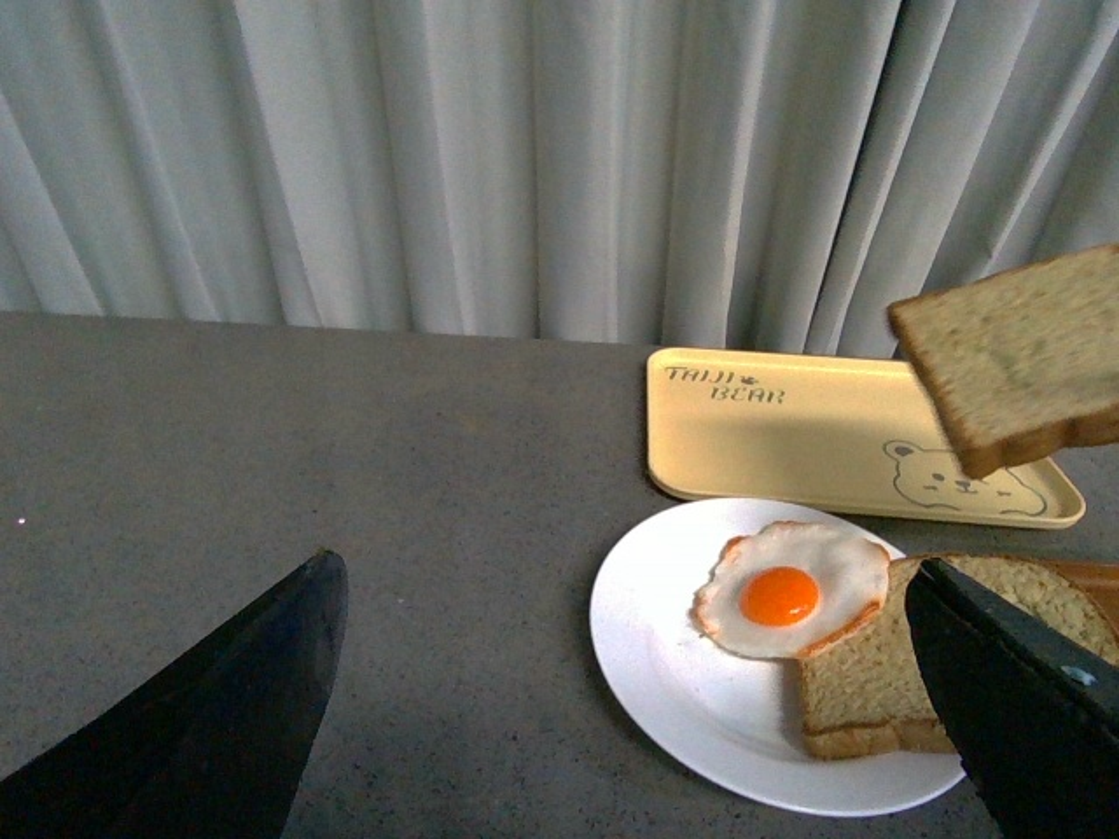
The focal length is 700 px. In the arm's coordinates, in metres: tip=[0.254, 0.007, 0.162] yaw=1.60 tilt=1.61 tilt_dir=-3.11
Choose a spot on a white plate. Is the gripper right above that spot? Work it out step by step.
White plate: pixel (672, 693)
Going straight down, the gripper lands: below the image
Gap right in the image ≈ 0.056 m
Gap up in the image ≈ 0.168 m
Image right, in the arm's axes = (cos(yaw), sin(yaw)) = (cos(1.60), sin(1.60)) = (-0.029, 1.000)
Image up, in the arm's axes = (-sin(yaw), cos(yaw)) = (-1.000, -0.029)
Move = gap right · image right + gap up · image up = 0.056 · (-0.029, 1.000) + 0.168 · (-1.000, -0.029) = (-0.170, 0.051) m
Goal = tip + move = (0.254, 0.007) + (-0.170, 0.051) = (0.084, 0.058) m
Length of the move = √((-0.170)² + 0.051²) = 0.177 m
Lined up (within 0.02 m)? 0.177 ≥ 0.02, so no
